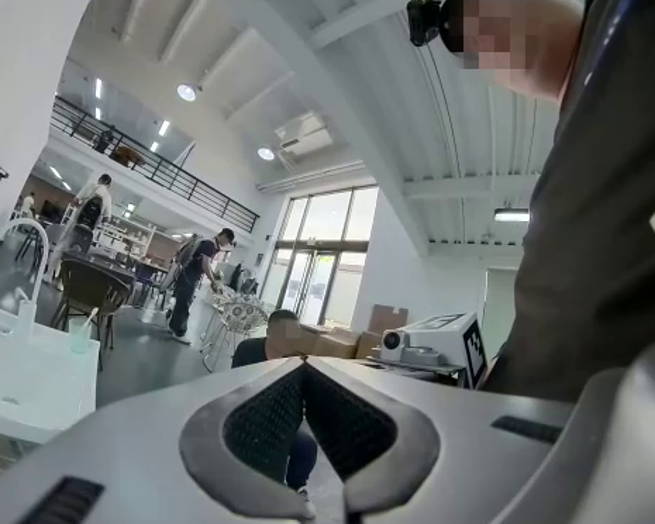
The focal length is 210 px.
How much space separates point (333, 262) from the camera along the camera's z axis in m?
5.378

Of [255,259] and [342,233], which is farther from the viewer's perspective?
[255,259]

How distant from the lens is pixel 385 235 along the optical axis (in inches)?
175.31

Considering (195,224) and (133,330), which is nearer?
(133,330)

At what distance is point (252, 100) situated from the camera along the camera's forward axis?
174.40 inches

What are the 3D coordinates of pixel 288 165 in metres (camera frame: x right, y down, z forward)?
(-1.183, -3.012, 6.159)

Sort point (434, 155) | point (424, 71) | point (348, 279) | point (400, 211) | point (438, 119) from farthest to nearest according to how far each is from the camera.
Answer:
point (348, 279)
point (400, 211)
point (434, 155)
point (438, 119)
point (424, 71)

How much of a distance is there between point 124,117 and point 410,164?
827.1 cm

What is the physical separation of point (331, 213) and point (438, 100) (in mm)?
4657

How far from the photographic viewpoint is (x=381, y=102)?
1481mm

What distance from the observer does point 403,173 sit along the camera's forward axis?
2.301 meters

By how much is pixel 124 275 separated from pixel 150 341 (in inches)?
45.10

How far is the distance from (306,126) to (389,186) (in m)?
3.656

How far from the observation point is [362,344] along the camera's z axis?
3.357m

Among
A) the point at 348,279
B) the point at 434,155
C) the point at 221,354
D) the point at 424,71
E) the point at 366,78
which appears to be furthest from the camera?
the point at 348,279

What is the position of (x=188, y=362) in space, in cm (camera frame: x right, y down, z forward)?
(-140.4, 107.0, 181.9)

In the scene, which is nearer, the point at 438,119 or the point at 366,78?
the point at 366,78

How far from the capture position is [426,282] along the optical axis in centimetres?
373.3

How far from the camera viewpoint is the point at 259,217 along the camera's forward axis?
7.062m

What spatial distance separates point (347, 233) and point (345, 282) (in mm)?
1278

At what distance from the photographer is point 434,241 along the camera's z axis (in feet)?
12.443

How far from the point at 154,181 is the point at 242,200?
2.831m

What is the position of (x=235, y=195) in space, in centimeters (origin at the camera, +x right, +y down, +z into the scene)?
(-293.8, -217.3, 628.4)
